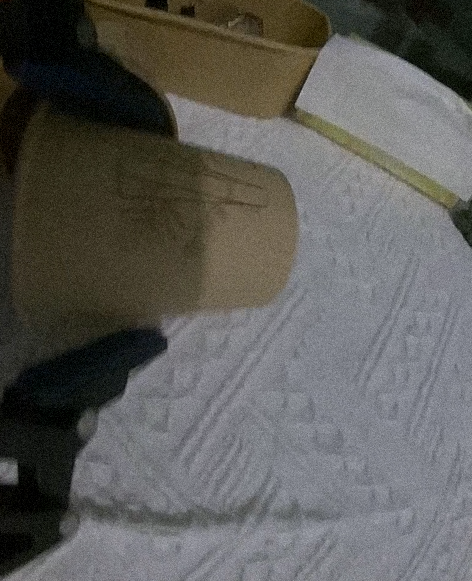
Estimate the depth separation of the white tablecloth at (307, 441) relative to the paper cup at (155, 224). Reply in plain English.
I'd say 44 mm.
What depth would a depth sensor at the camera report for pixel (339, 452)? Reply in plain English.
Roughly 135 mm.
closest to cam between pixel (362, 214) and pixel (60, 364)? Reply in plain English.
Pixel (60, 364) is closer.
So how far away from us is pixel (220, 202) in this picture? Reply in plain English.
Pixel (220, 202) sits about 101 mm away.
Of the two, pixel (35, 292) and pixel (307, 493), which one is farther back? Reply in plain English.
Looks like pixel (307, 493).
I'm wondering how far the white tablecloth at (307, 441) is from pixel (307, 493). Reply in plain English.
About 21 mm.
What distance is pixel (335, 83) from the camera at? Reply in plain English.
I'd say 193 mm.
